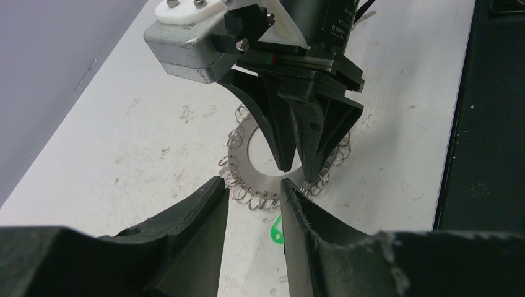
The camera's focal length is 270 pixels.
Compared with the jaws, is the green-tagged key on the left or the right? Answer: right
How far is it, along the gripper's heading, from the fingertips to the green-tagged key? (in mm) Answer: 33 millimeters
